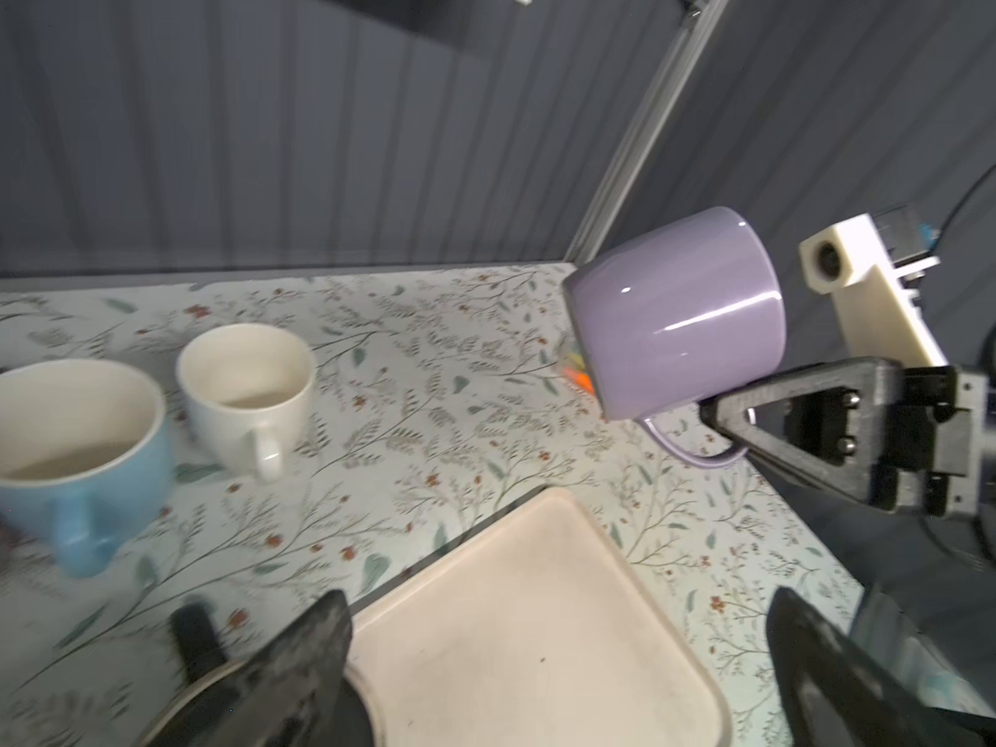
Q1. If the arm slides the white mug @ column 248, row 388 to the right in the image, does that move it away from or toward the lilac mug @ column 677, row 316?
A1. toward

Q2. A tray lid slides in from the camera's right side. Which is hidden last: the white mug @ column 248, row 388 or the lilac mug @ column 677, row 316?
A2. the white mug

